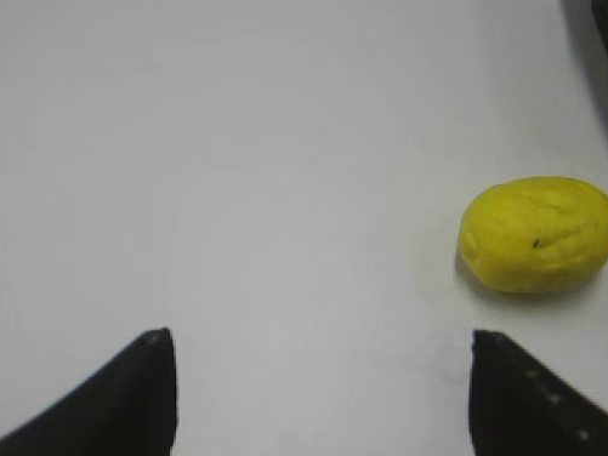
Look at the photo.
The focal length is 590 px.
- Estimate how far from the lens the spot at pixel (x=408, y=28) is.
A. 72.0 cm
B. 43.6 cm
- B.
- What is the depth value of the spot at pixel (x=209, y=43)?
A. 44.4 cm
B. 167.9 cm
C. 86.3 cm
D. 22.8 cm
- A.
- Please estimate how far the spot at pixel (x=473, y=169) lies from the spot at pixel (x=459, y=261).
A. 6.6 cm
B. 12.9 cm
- A.
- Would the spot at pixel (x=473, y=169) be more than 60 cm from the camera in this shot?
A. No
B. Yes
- A.
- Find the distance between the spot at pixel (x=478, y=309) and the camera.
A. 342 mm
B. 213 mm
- A.
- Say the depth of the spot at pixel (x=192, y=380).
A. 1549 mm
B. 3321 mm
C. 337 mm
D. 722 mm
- C.
